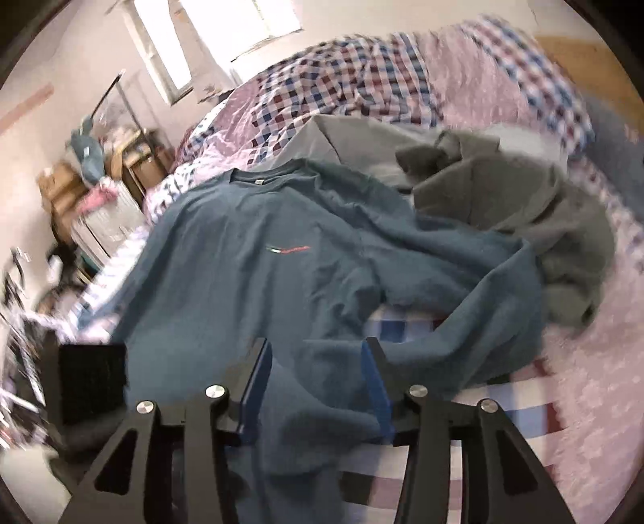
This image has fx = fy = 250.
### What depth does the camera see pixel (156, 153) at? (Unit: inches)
47.1 inches.

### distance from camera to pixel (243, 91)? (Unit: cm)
I'd estimate 66.3 centimetres.

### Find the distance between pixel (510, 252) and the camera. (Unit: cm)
Around 16.5 centimetres.

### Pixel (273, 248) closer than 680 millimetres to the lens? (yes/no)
Yes

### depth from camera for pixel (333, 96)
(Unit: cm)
I'd estimate 57.6 centimetres.

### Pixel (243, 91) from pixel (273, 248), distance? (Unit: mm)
Looks like 732 millimetres.

